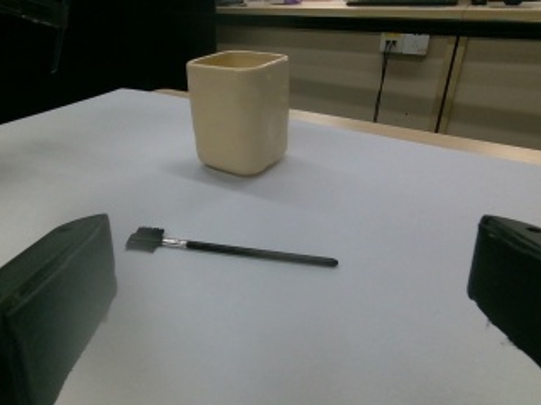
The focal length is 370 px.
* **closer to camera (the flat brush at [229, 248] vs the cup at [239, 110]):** the flat brush
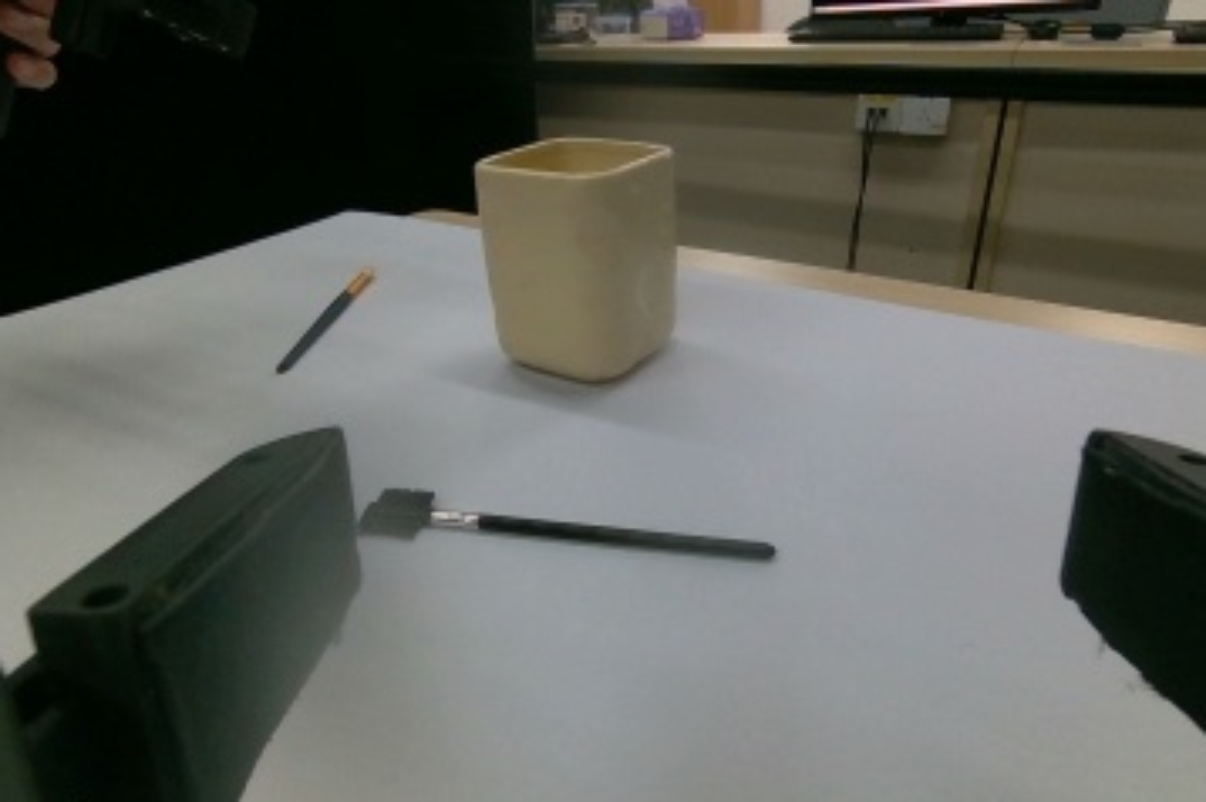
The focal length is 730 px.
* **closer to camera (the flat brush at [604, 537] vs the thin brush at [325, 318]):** the flat brush
